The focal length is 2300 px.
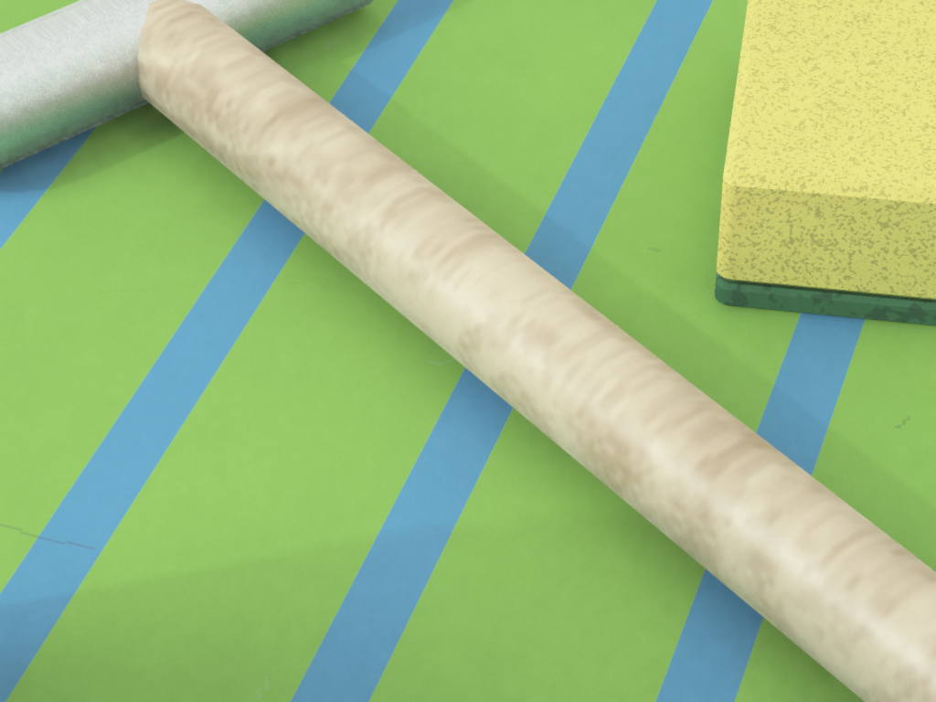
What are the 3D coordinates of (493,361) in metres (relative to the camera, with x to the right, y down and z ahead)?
(0.005, 0.002, 0.437)

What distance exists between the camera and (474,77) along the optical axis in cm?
53.4

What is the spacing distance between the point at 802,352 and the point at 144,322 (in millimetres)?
134

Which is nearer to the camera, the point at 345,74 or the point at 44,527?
the point at 44,527

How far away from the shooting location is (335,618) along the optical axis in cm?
41.2

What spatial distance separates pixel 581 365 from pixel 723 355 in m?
0.048

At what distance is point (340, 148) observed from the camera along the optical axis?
1.550ft

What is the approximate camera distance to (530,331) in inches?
17.02

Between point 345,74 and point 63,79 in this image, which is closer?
point 63,79

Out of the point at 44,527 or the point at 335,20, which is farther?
the point at 335,20

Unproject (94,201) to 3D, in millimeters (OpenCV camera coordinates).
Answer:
(-81, -33, 502)

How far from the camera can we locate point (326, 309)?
474mm

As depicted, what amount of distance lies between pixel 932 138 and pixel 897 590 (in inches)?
4.52

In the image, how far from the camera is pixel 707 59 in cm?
53.8

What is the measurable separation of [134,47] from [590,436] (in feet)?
0.508

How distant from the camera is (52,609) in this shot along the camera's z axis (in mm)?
414

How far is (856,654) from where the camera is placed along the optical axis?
38.1 centimetres

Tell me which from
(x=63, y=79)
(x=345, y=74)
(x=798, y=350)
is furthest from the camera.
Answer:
(x=345, y=74)

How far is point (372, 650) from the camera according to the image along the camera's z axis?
0.406 m

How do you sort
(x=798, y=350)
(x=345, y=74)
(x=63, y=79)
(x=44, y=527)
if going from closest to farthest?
(x=44, y=527) → (x=798, y=350) → (x=63, y=79) → (x=345, y=74)

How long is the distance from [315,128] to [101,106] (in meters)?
0.059

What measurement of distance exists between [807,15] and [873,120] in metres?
0.039

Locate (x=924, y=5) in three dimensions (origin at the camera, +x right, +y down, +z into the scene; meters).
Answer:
(0.098, -0.074, 0.493)
